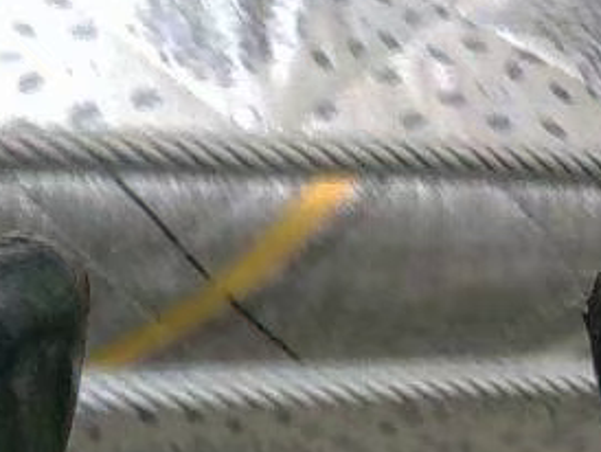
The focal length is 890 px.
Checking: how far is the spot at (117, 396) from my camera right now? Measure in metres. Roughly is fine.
approx. 0.27 metres
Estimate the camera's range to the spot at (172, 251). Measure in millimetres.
approx. 245 millimetres
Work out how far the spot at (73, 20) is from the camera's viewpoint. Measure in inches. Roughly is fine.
approx. 10 inches
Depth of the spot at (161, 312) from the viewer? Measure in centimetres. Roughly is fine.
approx. 25 centimetres
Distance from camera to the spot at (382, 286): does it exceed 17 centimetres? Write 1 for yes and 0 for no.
1
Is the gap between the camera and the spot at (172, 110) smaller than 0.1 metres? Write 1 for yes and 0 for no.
0
